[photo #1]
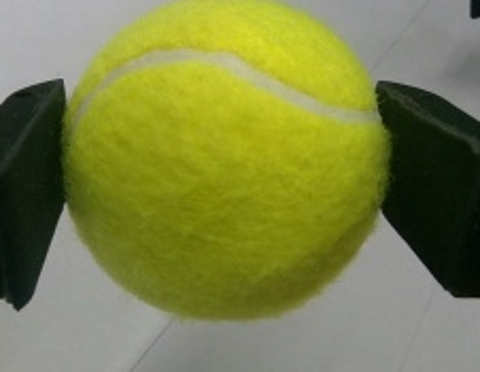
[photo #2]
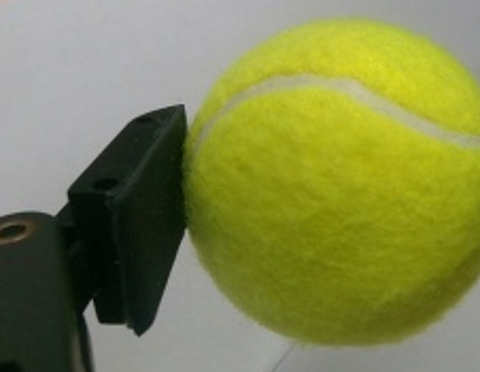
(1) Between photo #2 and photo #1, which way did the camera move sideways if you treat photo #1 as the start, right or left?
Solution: left
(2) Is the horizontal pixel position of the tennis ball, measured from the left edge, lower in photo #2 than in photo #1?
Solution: no
